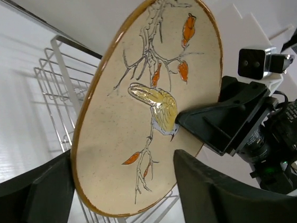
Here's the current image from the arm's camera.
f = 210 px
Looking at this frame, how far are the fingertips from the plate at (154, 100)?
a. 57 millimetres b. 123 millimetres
a. 57 millimetres

